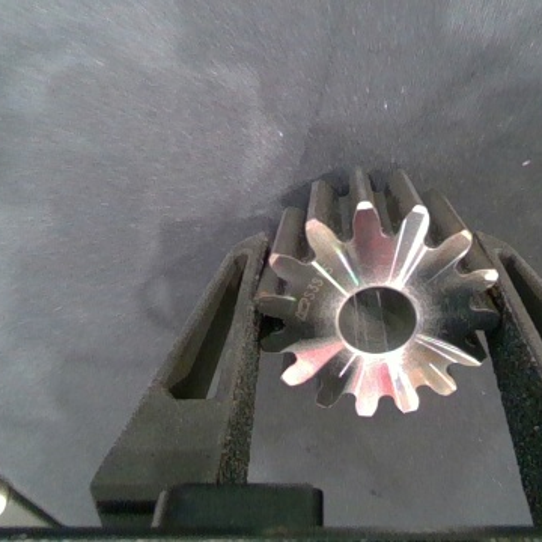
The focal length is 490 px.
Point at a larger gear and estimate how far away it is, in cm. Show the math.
Position in the image: (371, 294)
Opposite edges: (355, 395), (401, 172)
Span in the image = sqrt((401 - 355)^2 + (395 - 172)^2) = 228 px
Physical span: about 5.3 cm
Distance = focal length * physical span / span in the image = 490 * 5.3 / 228 = 11.4 cm
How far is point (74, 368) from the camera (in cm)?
16.1
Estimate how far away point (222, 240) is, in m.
0.136
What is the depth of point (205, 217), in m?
0.133
